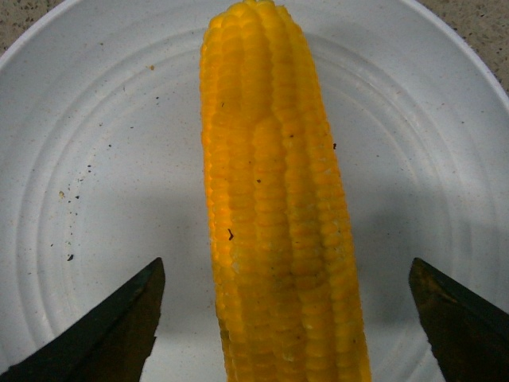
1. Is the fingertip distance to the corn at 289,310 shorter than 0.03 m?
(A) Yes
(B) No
A
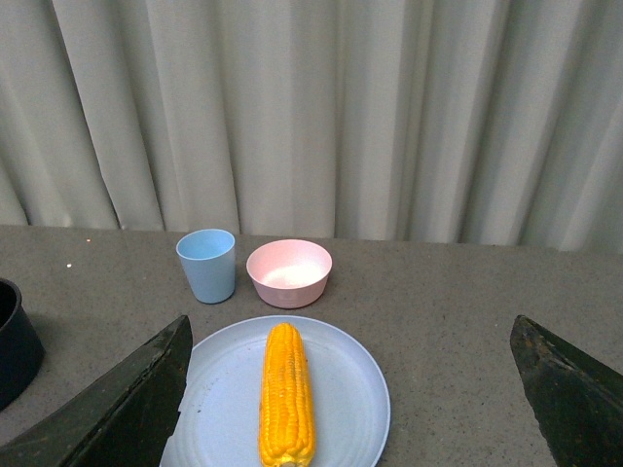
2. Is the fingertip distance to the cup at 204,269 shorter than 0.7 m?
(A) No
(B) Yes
B
